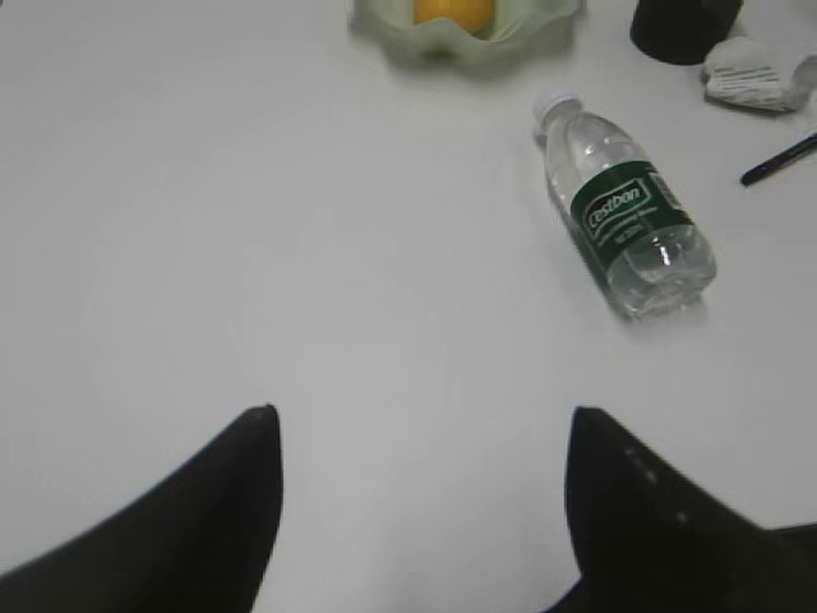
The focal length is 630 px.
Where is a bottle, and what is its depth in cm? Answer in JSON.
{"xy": [645, 243], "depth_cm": 36.6}
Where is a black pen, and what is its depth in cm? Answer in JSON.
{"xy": [804, 147], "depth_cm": 46.1}
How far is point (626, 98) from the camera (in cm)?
50.4
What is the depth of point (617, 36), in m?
0.55
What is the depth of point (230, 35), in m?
0.56
